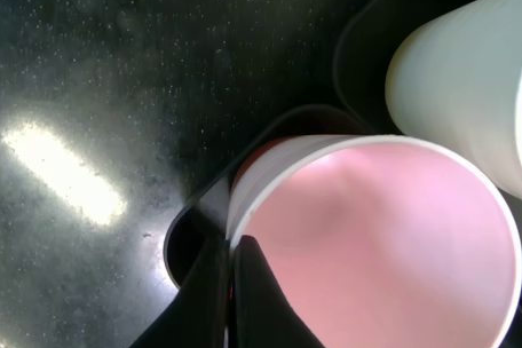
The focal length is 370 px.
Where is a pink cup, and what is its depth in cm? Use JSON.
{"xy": [390, 248], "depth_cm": 12.8}
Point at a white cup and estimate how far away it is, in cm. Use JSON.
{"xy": [493, 88], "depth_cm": 9.1}
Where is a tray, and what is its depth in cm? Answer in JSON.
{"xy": [369, 18], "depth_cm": 16.5}
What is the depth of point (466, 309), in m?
0.10
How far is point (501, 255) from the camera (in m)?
0.09
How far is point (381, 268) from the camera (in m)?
0.13
